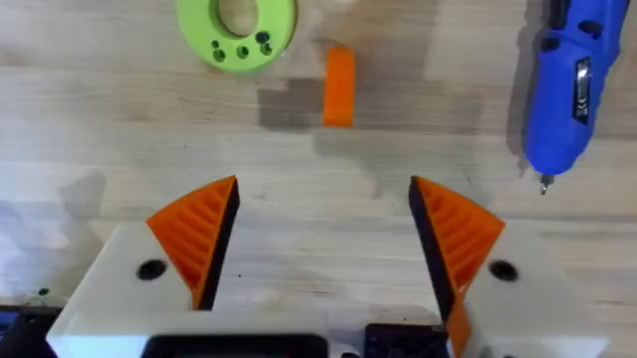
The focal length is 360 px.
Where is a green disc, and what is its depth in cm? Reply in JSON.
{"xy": [237, 54], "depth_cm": 28.5}
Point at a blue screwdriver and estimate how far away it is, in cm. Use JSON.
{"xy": [578, 54], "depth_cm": 25.7}
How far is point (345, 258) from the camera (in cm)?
39.5
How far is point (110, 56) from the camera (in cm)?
30.8
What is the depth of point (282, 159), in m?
0.346
